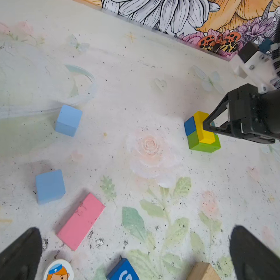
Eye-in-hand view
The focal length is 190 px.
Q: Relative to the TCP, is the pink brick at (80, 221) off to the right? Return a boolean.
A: false
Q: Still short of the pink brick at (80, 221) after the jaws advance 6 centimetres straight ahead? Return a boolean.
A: true
